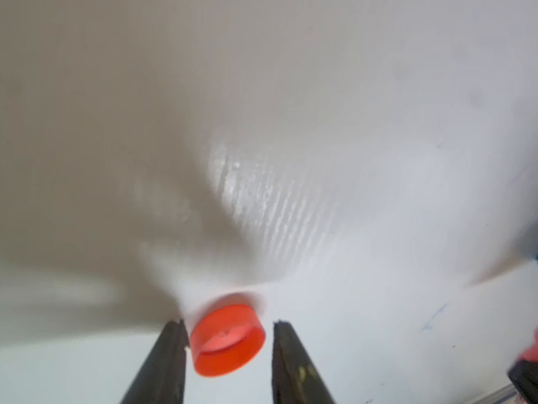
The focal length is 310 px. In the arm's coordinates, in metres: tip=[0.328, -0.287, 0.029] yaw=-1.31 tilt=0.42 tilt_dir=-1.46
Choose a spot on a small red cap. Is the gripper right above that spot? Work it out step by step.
Small red cap: pixel (228, 335)
Going straight down, the gripper lands at: (224, 325)
Gap right in the picture ≈ 0.002 m
Gap up in the picture ≈ -0.006 m
Picture right, in the arm's axes = (cos(yaw), sin(yaw)) = (cos(-1.31), sin(-1.31)) = (0.258, -0.966)
Picture up, in the arm's axes = (-sin(yaw), cos(yaw)) = (0.966, 0.258)
Move = gap right · picture right + gap up · picture up = 0.002 · (0.258, -0.966) + (-0.006) · (0.966, 0.258) = (-0.005, -0.003) m
New position = tip + move = (0.328, -0.287) + (-0.005, -0.003) = (0.323, -0.290) m
Length of the move = √((-0.005)² + (-0.003)²) = 0.006 m
Lined up (within 0.02 m)? 0.006 < 0.02, so yes
